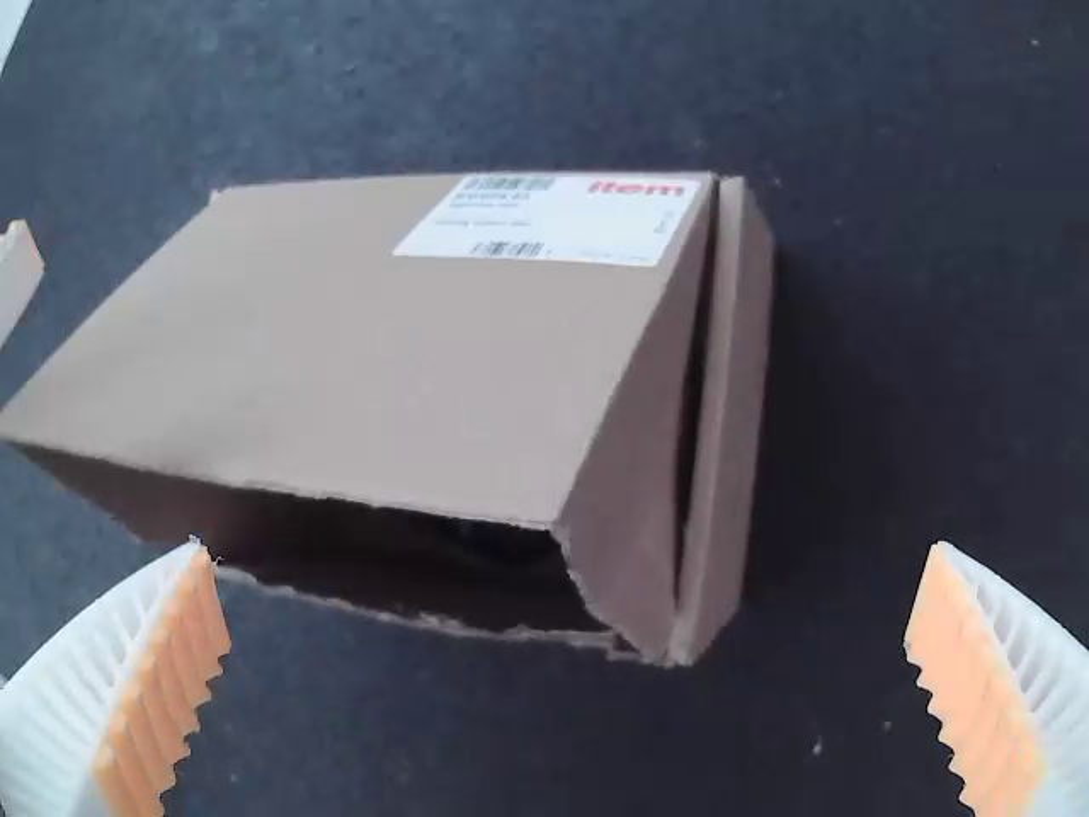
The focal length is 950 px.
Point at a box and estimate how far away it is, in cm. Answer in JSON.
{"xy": [455, 404], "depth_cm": 19.3}
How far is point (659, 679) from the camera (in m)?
0.331
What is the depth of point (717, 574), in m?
0.263
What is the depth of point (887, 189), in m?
0.307
